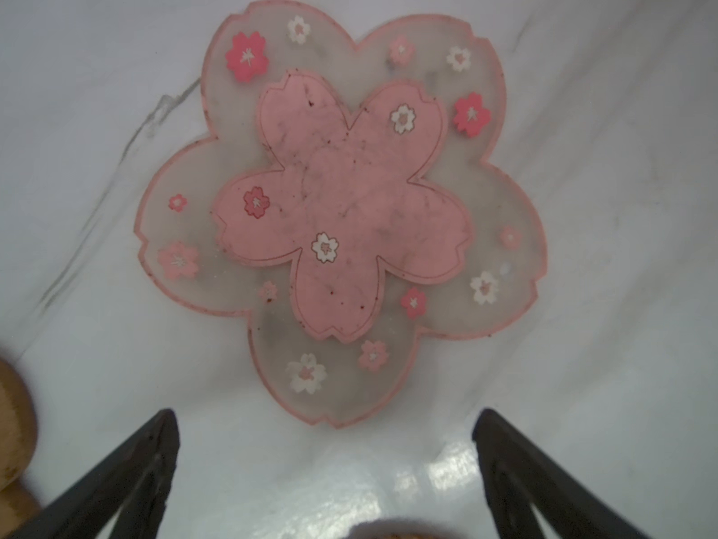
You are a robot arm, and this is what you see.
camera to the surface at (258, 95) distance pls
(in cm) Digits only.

11.4

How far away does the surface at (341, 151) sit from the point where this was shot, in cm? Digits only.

11.7

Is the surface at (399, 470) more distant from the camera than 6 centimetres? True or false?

True

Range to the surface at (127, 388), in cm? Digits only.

11.0

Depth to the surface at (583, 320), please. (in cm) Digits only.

12.8

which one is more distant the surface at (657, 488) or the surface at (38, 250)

surface at (657, 488)

